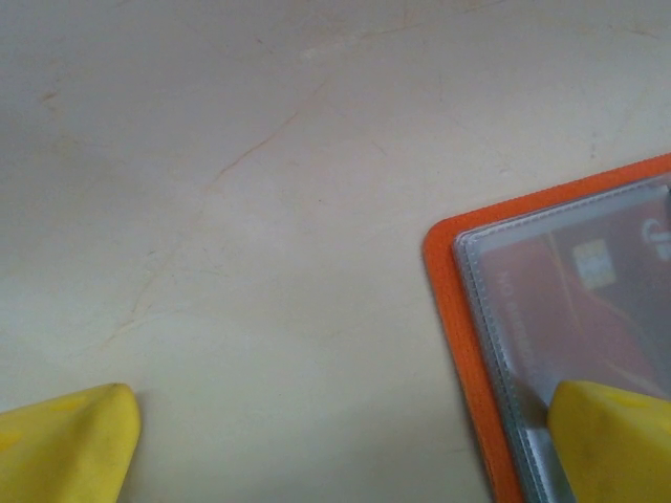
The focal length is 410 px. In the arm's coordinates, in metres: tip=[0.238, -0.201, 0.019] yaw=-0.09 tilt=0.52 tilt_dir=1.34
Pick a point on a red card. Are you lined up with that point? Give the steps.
Red card: at (587, 304)
Where the gripper would land: (341, 397)
Error right in the picture ≈ 0.061 m
Error up in the picture ≈ 0.021 m
Picture right, in the arm's axes = (cos(yaw), sin(yaw)) = (cos(-0.09), sin(-0.09)) = (0.996, -0.090)
Picture up, in the arm's axes = (-sin(yaw), cos(yaw)) = (0.090, 0.996)
Move = error right × picture right + error up × picture up = 0.061 × (0.996, -0.090) + 0.021 × (0.090, 0.996) = (0.063, 0.015) m
Goal = tip + move = (0.238, -0.201) + (0.063, 0.015) = (0.301, -0.186) m
Length of the move = √(0.063² + 0.015²) = 0.065 m
Lined up (within 0.02 m)? 0.065 ≥ 0.02, so no
